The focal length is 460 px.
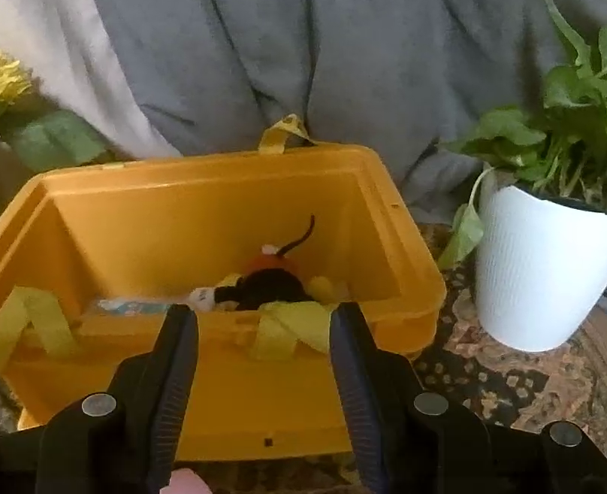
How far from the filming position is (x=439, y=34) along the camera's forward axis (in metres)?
0.423

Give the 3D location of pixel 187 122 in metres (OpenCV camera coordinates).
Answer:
(-0.129, -0.139, 0.494)

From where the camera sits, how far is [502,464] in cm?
7.0

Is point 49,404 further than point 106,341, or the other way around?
point 49,404

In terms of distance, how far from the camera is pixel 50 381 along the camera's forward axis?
244 mm

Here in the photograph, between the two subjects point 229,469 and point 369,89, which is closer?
point 229,469

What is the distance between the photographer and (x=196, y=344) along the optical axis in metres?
0.113

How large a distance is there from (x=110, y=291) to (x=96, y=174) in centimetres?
12.3

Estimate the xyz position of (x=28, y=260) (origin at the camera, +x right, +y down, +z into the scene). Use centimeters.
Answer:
(-20.8, 1.5, 30.9)

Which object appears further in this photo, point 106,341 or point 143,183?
point 143,183

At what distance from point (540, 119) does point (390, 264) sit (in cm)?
15.0

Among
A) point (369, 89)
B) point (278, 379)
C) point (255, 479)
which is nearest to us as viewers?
point (278, 379)

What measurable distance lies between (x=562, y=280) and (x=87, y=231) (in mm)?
391

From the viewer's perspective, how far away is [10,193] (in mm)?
374

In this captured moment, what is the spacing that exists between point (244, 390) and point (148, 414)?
0.198 metres

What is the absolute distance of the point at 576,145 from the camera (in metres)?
0.312

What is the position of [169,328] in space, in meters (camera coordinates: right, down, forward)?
(-0.031, 0.020, 0.106)

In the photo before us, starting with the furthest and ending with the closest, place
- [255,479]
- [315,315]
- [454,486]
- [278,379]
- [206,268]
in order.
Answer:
[206,268] → [255,479] → [278,379] → [315,315] → [454,486]

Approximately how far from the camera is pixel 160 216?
0.375 metres

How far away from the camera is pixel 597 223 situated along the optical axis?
0.268 meters

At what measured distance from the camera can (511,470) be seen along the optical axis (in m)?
0.069

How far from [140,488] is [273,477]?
0.838 feet

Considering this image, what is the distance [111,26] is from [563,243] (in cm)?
47.3
